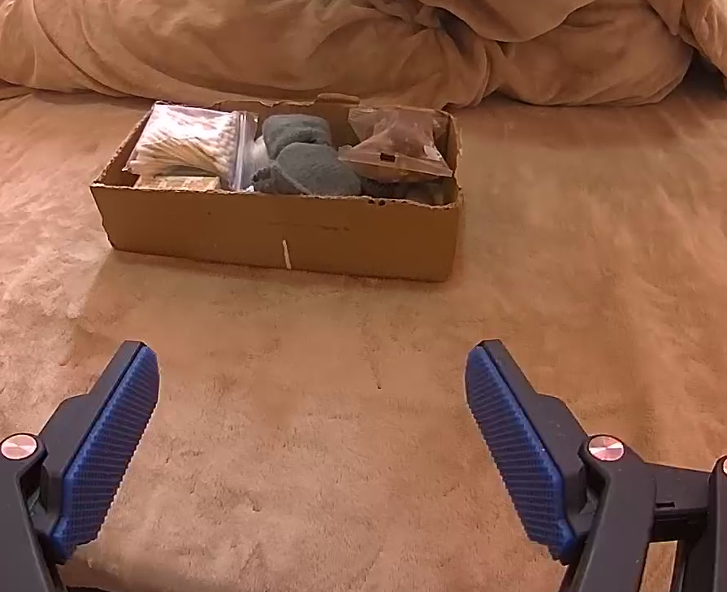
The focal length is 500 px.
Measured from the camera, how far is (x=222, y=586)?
8.89 inches

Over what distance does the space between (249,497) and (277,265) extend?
0.160 metres

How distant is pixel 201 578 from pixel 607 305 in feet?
0.977

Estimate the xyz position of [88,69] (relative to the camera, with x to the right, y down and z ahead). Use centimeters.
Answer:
(-35.2, -28.1, 52.2)

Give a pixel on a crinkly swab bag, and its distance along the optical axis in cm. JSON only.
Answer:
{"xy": [186, 151], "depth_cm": 33.1}

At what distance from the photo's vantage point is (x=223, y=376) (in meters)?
0.292

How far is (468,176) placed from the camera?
41.8cm

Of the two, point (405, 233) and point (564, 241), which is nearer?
point (405, 233)

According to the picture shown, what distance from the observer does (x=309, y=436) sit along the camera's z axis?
0.269 metres

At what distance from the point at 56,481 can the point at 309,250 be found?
0.267 m

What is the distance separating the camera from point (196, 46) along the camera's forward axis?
46.8 cm

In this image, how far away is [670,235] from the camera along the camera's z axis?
359 mm

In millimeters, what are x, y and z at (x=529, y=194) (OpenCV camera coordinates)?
(140, -80, 399)

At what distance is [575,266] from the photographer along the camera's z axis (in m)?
0.340

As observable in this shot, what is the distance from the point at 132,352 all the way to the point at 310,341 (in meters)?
0.206

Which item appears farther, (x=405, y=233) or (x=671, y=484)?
(x=405, y=233)

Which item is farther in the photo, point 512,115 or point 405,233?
point 512,115

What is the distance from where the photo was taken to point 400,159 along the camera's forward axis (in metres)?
0.317
